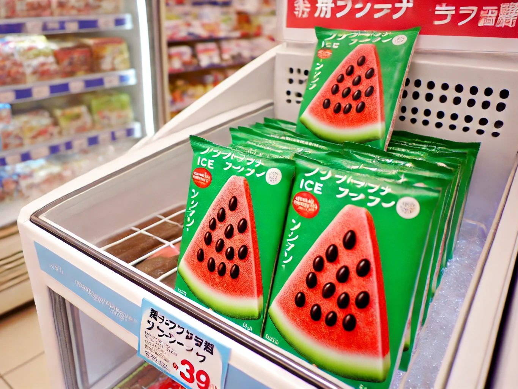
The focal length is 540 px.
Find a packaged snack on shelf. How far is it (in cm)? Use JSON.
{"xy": [233, 231], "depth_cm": 62.4}
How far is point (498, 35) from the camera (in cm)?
71.9
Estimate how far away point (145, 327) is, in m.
0.60
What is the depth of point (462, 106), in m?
0.76
